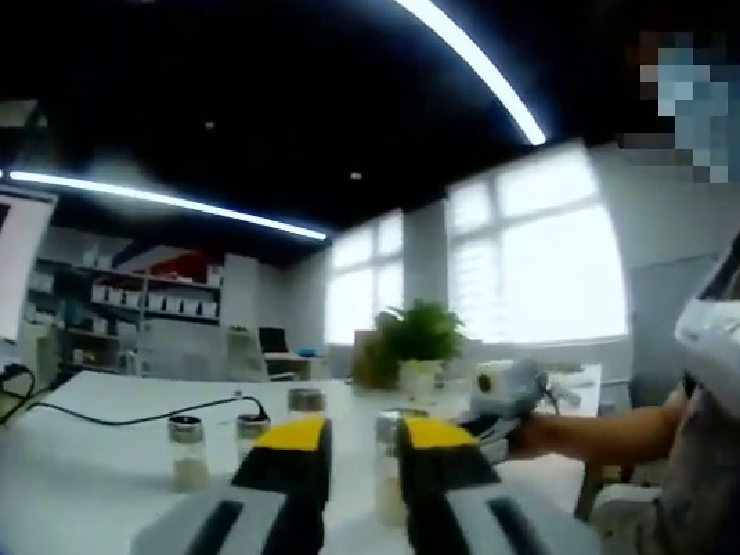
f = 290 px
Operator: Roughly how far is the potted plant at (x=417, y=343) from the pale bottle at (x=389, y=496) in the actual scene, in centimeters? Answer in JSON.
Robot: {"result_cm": 87.5}
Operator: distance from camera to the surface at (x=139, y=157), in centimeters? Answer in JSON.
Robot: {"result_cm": 252.8}
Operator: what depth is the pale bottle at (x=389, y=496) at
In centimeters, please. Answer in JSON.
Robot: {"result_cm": 22.0}
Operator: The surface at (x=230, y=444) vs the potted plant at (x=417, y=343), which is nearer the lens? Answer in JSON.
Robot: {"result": "surface at (x=230, y=444)"}
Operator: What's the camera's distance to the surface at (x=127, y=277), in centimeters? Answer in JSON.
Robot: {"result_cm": 363.7}
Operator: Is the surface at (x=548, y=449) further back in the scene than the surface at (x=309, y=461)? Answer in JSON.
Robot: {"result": true}
